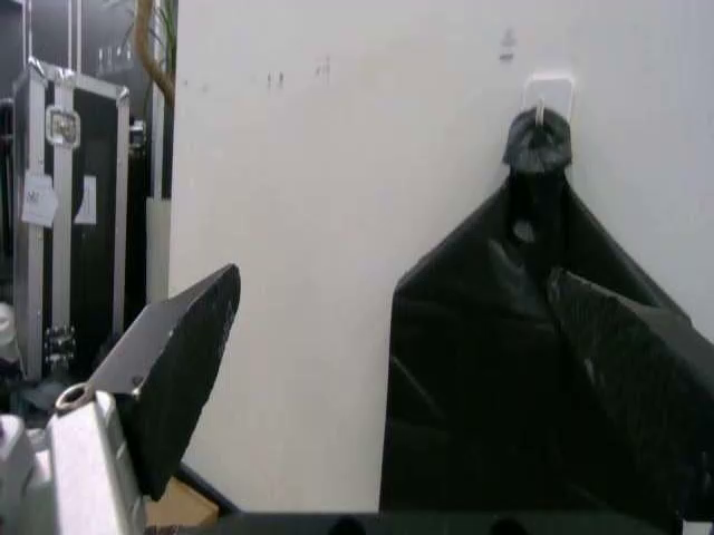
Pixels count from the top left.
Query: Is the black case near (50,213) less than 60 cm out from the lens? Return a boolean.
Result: False
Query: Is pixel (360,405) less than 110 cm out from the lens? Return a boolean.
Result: True
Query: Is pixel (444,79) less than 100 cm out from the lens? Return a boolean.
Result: True
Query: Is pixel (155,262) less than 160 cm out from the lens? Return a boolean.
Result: True
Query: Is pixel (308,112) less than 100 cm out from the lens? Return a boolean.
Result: True
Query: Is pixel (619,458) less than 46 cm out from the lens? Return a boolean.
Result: True
